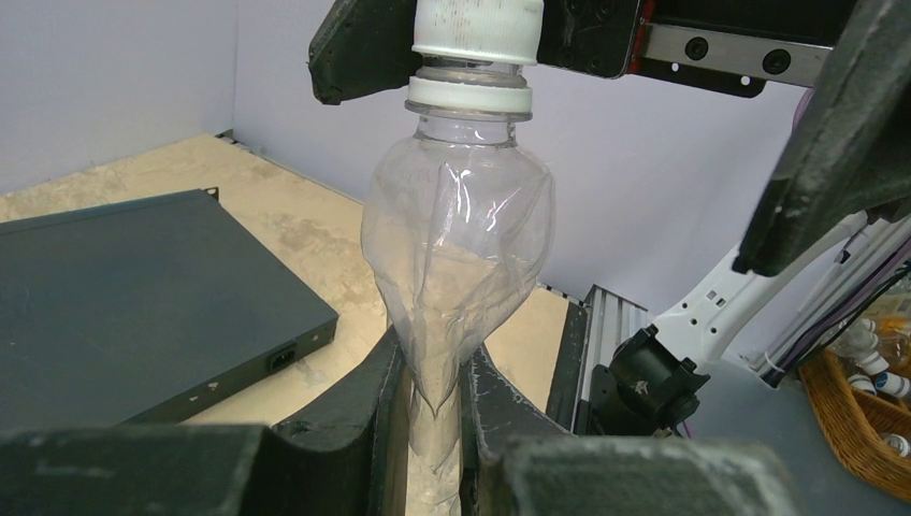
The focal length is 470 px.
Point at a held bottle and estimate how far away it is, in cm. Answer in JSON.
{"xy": [462, 226], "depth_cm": 11.0}
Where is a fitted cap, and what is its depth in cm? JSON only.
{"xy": [477, 28], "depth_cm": 10.1}
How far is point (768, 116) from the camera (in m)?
0.599
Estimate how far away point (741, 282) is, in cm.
42.1
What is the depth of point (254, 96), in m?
0.836
